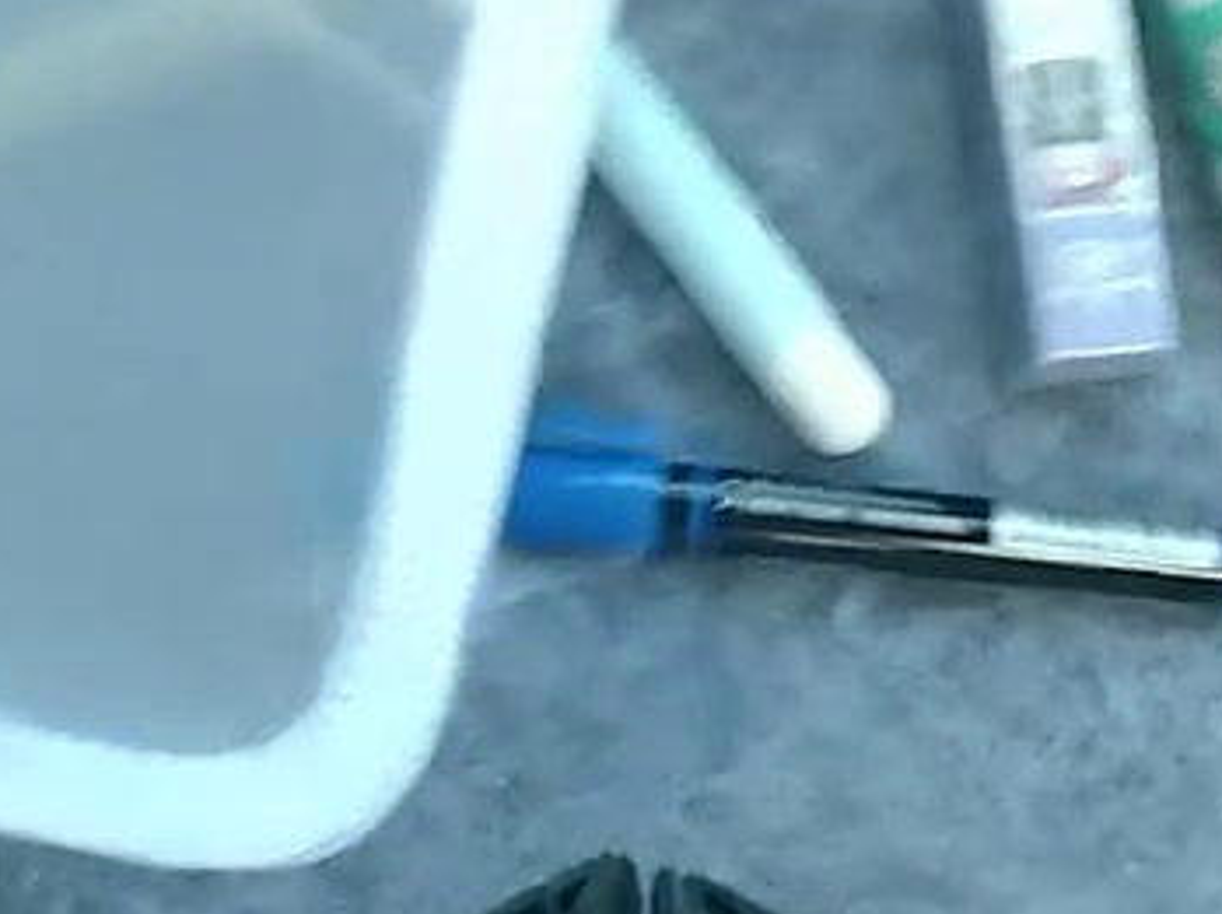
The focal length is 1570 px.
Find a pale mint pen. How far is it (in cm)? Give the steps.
Location: (730, 295)
Endpoints: (685, 288), (768, 224)
Size in pixels = √((768 − 685)² + (288 − 224)²) = 105 px
Real size ≈ 1.3 cm
Distance from the camera = focal length × real size ÷ size in pixels = 1570 × 1.3 ÷ 105 = 19.4 cm
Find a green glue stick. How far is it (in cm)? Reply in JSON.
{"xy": [1216, 8], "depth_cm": 18.9}
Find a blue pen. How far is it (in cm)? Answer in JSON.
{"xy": [992, 527], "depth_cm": 19.2}
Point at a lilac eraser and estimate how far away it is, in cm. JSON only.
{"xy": [1066, 113], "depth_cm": 18.7}
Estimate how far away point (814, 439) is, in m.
0.192
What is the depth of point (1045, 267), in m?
0.186
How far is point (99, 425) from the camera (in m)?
0.192
